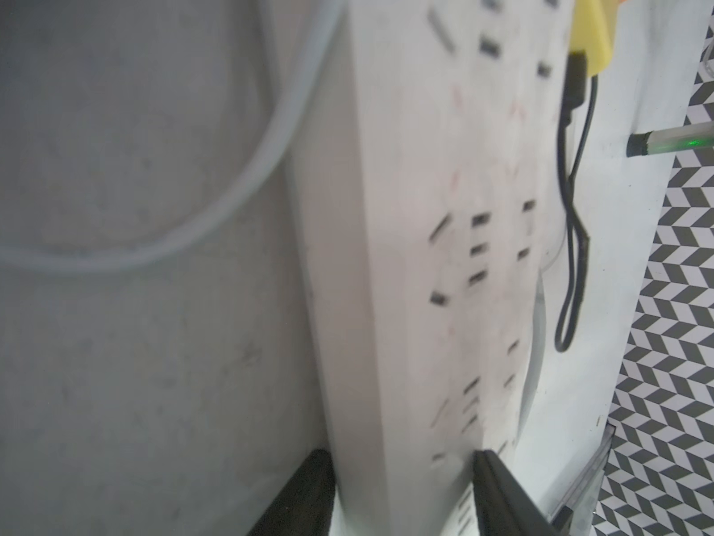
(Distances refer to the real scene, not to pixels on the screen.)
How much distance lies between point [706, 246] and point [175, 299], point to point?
About 62.9 cm.
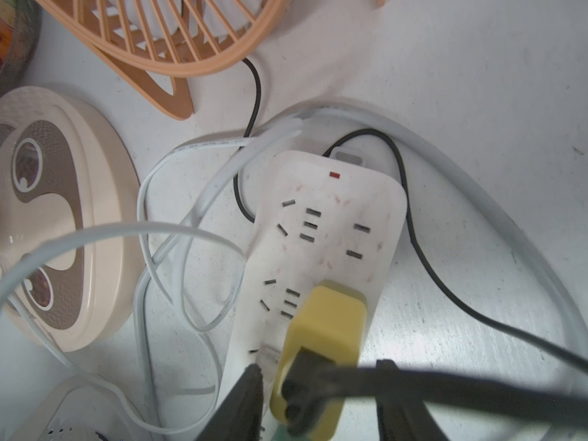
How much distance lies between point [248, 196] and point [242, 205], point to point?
About 0.7 cm.
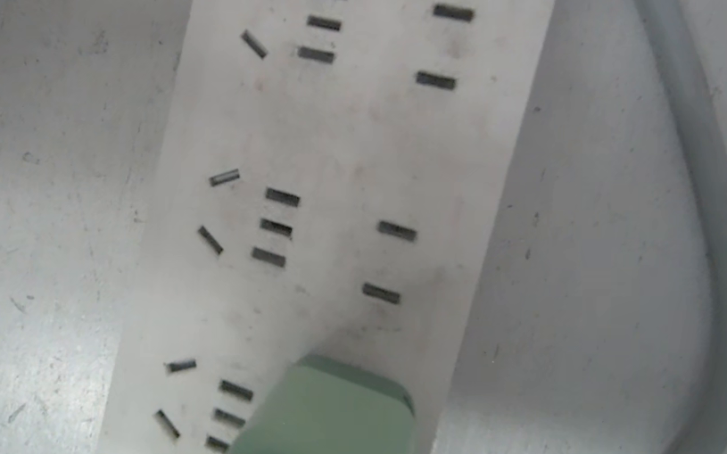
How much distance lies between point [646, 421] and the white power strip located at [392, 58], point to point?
About 10.9 cm.
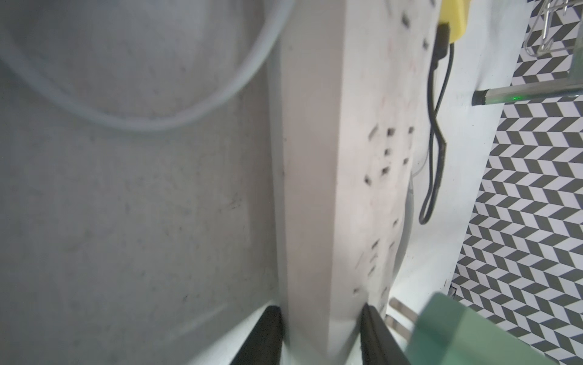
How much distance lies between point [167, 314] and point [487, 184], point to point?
About 67.5 cm.
